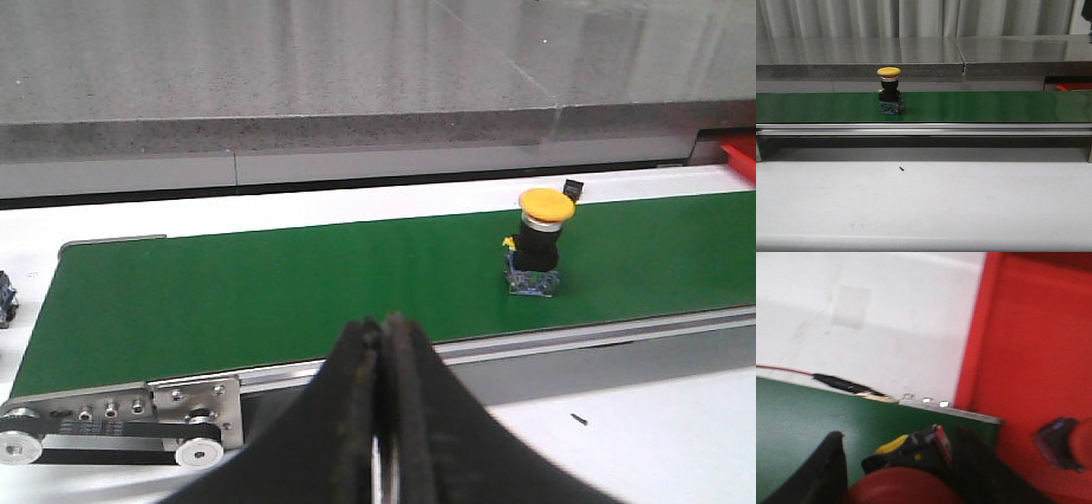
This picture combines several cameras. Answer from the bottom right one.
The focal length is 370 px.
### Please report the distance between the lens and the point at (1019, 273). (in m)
0.364 m, roughly.

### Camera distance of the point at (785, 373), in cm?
Looks like 32.3 cm.

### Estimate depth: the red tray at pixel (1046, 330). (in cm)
The depth is 35.8 cm.

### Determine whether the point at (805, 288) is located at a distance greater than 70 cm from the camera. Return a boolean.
False

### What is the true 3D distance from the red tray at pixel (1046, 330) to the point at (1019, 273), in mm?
About 62 mm, straight-line.

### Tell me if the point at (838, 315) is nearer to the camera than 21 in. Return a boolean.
True

